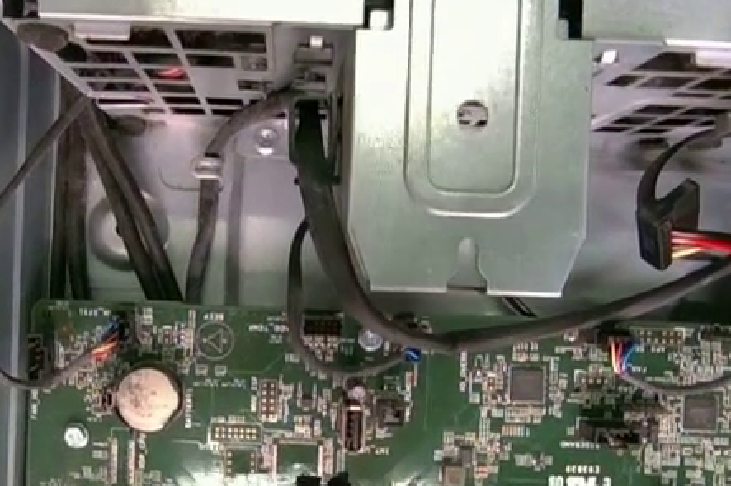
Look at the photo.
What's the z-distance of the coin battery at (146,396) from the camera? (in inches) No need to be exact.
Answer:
8 in
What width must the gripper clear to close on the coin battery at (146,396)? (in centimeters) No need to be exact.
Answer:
2 cm
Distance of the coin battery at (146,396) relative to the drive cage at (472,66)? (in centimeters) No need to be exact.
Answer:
14 cm
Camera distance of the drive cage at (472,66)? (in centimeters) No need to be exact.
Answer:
13 cm
